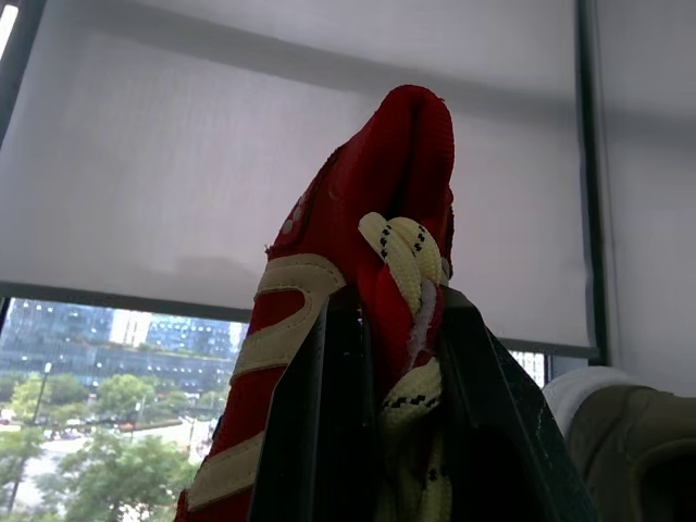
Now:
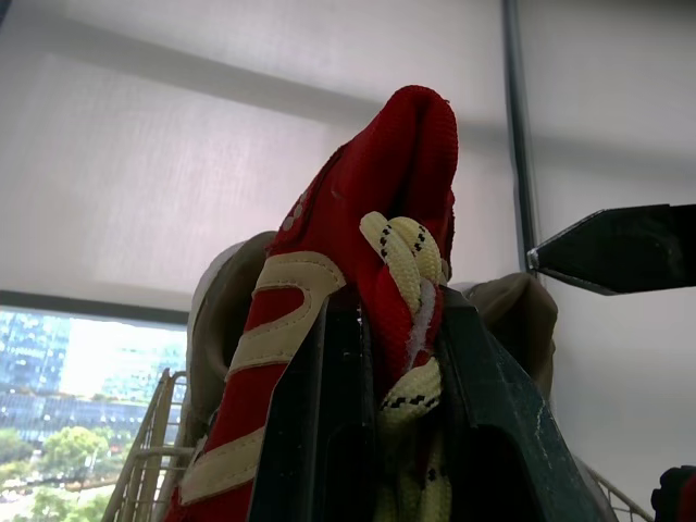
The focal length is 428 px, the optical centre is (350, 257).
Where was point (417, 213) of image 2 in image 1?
on the gripper
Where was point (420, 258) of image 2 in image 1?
on the gripper
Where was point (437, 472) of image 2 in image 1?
on the gripper
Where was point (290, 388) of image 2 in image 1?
on the gripper
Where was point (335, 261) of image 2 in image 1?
on the gripper
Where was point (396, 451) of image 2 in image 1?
on the gripper
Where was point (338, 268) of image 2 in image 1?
on the gripper
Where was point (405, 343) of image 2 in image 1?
on the gripper
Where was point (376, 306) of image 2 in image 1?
on the gripper
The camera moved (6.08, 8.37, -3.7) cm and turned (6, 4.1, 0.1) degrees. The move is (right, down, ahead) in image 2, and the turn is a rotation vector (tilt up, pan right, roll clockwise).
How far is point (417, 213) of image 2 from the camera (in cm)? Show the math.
In image 1: it moves with the camera, so can't triangulate
Estimated depth ≈ 9.1 cm
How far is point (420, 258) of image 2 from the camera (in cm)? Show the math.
In image 1: it moves with the camera, so can't triangulate
Estimated depth ≈ 7.6 cm
